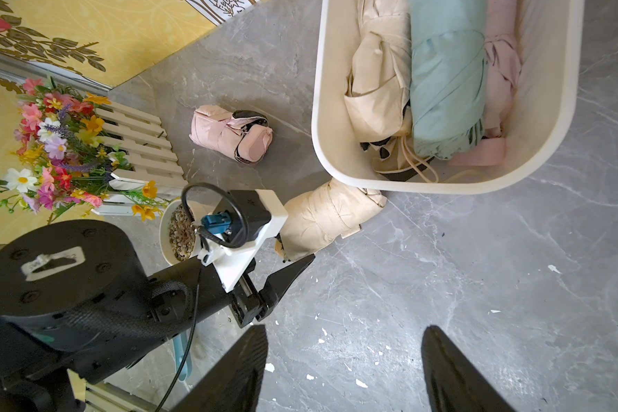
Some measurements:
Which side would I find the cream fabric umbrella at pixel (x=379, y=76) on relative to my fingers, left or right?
right
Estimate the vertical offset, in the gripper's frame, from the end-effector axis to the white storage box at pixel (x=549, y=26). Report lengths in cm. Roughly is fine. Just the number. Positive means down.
-12
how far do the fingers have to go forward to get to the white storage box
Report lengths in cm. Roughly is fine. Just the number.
13
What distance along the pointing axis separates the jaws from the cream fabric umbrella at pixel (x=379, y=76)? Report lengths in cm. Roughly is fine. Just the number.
16
